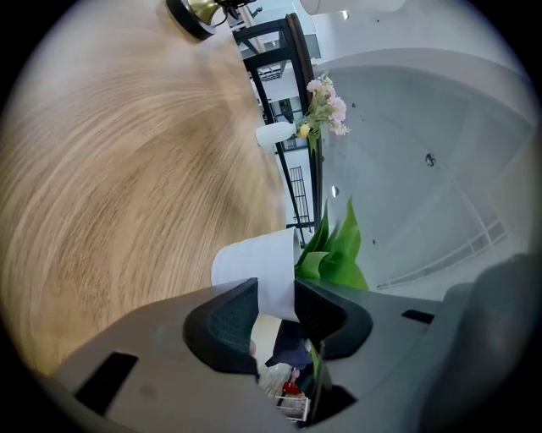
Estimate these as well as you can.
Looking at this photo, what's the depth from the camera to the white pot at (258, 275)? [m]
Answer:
Somewhere near 0.107 meters.
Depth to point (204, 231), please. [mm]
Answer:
Approximately 134 millimeters.
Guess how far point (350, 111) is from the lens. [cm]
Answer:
Point (350, 111) sits about 340.2 centimeters away.
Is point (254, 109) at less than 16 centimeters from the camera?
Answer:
No
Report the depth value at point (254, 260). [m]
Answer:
That's 0.115 meters.
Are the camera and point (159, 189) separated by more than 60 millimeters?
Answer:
Yes
